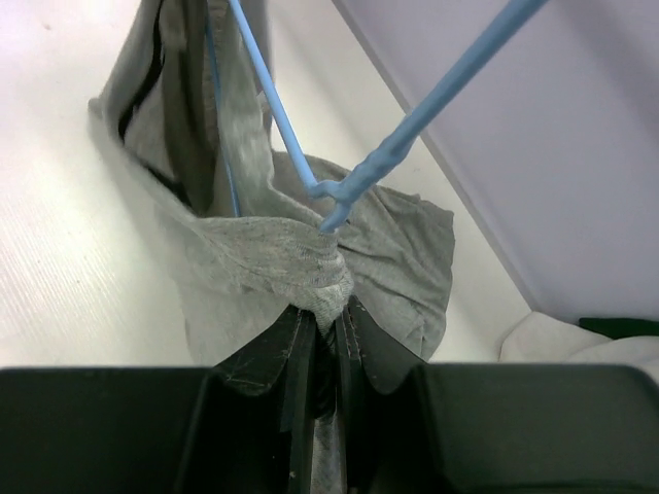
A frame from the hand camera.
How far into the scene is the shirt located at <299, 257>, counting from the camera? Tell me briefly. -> About 12.6 centimeters from the camera.
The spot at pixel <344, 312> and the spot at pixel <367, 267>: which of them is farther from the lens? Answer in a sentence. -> The spot at pixel <367, 267> is further.
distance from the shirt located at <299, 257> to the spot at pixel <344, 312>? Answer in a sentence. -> It comes to 2.2 centimeters.
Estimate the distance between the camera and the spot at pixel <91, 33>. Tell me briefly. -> About 48.2 centimeters.
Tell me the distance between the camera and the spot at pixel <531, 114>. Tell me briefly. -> Estimated at 52.2 centimeters.
